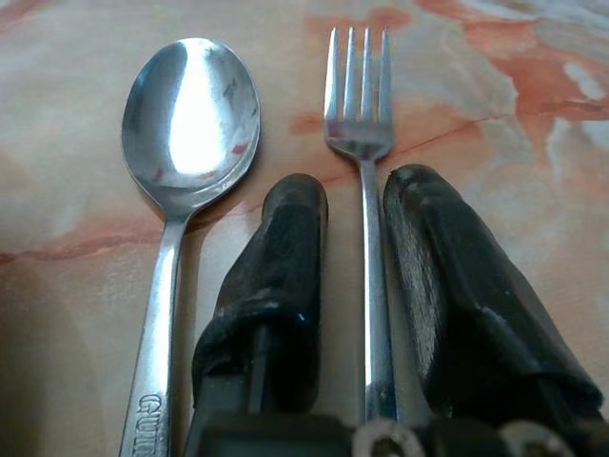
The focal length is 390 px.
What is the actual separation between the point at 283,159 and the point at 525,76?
11.1cm

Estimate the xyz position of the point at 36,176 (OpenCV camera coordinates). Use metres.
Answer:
(-0.080, -0.014, 0.115)

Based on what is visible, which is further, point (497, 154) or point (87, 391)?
point (497, 154)

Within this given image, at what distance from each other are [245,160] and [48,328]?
64 millimetres

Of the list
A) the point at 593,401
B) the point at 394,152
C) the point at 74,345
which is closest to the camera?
the point at 593,401

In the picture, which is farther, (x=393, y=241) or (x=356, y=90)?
(x=356, y=90)

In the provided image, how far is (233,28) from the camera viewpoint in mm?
169

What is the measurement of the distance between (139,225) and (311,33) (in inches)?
4.53

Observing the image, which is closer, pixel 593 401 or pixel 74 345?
pixel 593 401

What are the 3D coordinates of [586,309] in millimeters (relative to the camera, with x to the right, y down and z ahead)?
(71, 22, 97)

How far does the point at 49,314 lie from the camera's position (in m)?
0.09

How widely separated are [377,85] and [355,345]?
102 millimetres

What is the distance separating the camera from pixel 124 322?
90mm

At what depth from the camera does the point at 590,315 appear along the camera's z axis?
9.6cm

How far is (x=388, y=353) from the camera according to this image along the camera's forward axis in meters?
0.08

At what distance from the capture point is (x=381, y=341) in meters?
0.08

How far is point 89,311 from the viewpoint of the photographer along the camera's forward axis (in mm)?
91

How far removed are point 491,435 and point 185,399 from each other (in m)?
0.06

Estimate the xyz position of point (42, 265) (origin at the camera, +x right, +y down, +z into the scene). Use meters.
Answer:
(-0.067, 0.010, 0.098)

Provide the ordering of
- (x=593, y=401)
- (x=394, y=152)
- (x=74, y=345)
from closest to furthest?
1. (x=593, y=401)
2. (x=74, y=345)
3. (x=394, y=152)

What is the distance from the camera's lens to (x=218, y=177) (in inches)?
4.22

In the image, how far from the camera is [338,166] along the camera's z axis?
11.9cm

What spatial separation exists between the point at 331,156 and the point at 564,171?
7.7cm
